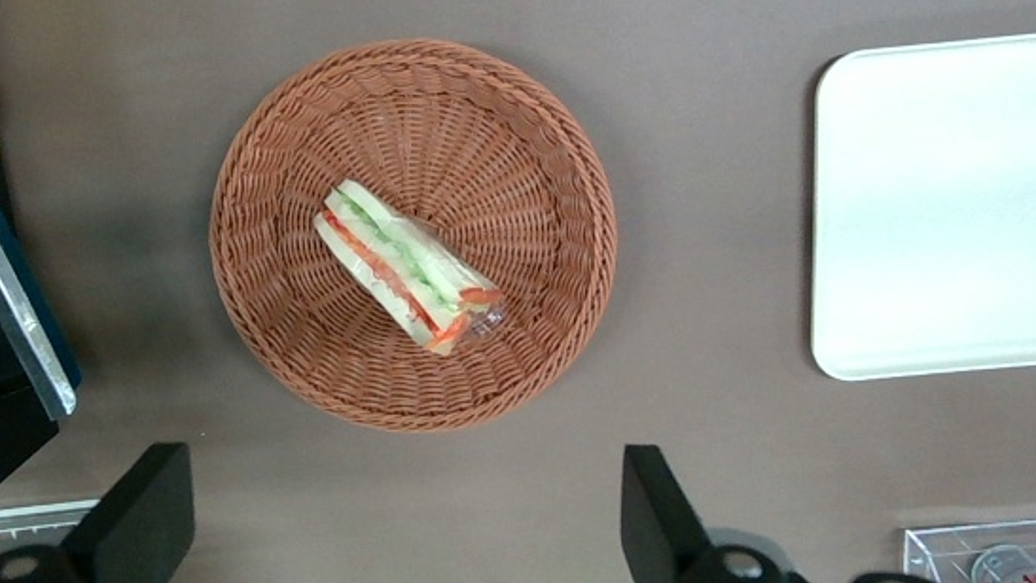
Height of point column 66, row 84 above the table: 0.0 inches.
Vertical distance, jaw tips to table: 16.5 inches.
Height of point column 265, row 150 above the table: 1.6 inches.
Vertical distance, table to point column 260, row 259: 1.1 inches.
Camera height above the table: 22.3 inches.
